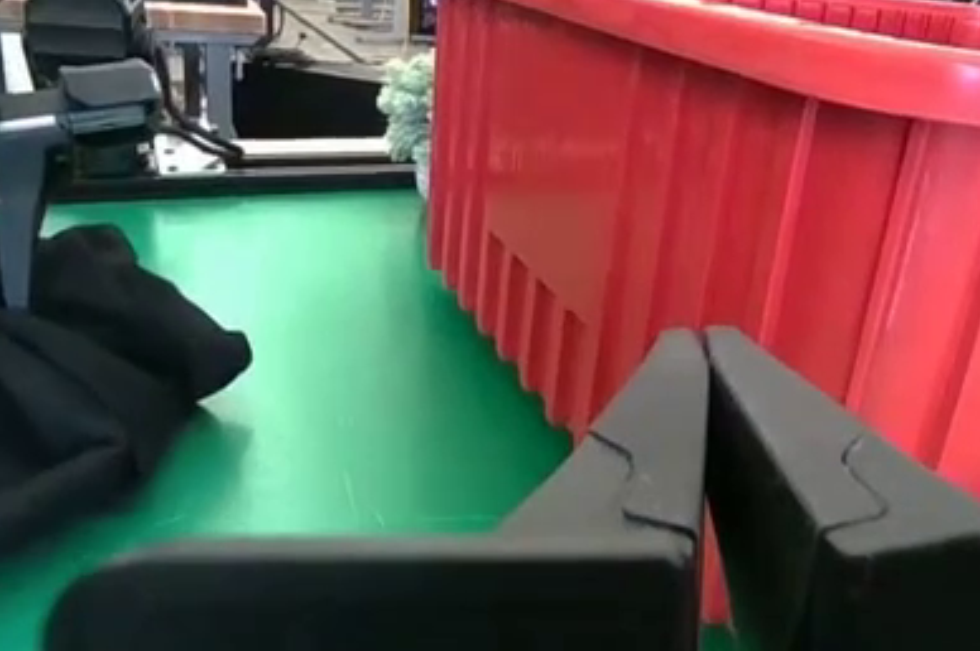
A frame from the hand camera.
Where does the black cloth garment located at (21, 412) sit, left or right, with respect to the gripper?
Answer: I'd say left.
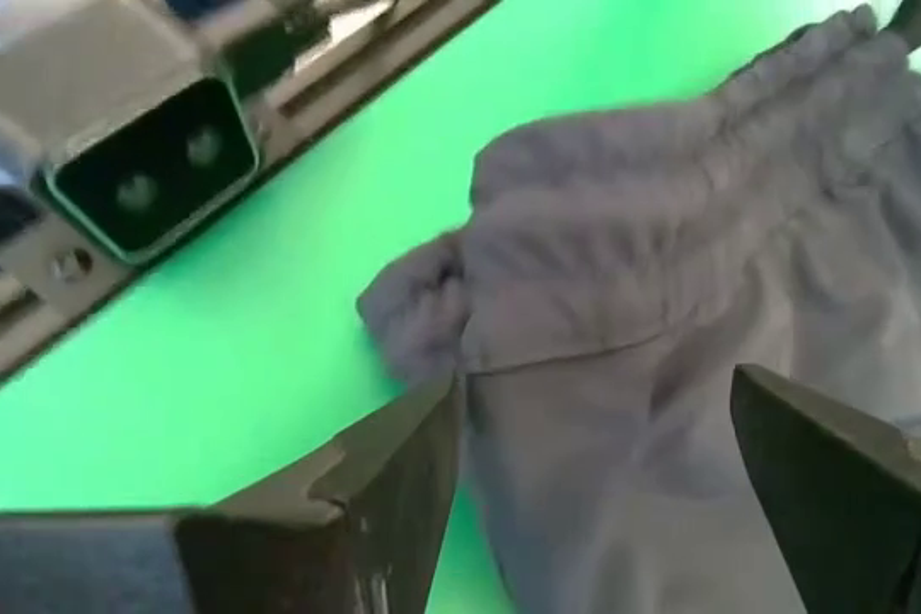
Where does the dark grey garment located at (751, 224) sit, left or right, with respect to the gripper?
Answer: I'd say right.
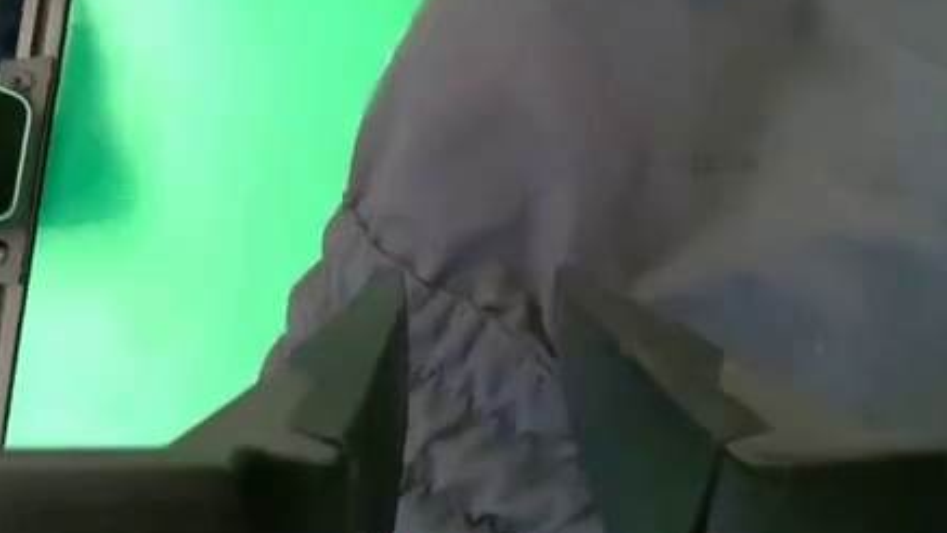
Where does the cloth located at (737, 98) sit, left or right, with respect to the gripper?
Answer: I'd say right.
